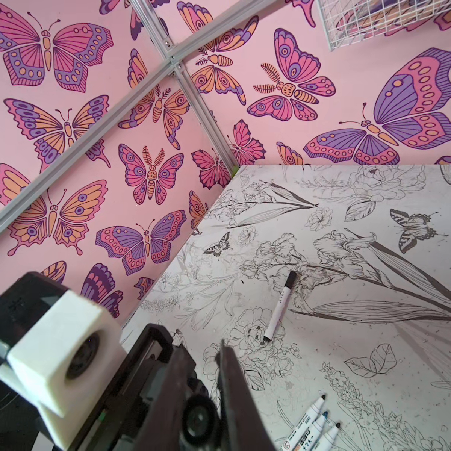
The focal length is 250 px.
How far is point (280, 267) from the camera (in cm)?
54.2
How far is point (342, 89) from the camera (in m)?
0.525
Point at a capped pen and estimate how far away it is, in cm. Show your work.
Location: (278, 309)
Edges: (266, 342), (295, 272)
Apparent span = sqrt((295 - 266)**2 + (342 - 272)**2) = 76 px
Actual span ~ 13.8 cm
Depth = focal length * actual span / apparent span = 250 * 13.8 / 76 = 45.4 cm
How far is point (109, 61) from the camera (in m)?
0.659
